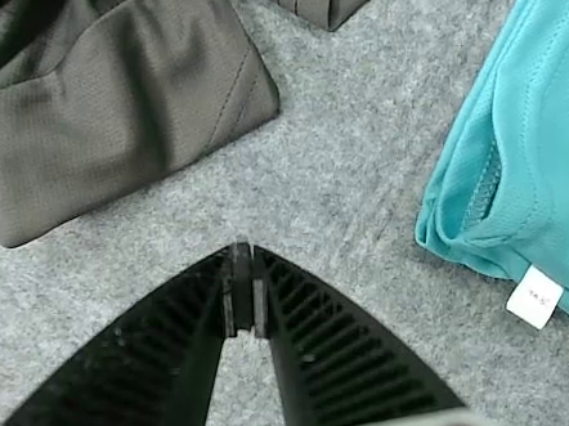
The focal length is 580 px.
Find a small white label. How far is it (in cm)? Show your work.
Position in the image: (533, 299)
Edge pixels: (517, 286), (553, 308)
Apparent span = sqrt((553 - 517)^2 + (308 - 286)^2) = 42 px
Physical span ≈ 1.3 cm
Distance from the camera = focal length * physical span / apparent span = 580 * 1.3 / 42 = 18.0 cm
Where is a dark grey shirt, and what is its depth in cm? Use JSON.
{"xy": [97, 81], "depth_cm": 18.0}
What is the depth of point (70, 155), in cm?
18.1
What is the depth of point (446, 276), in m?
0.20
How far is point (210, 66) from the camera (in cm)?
19.0
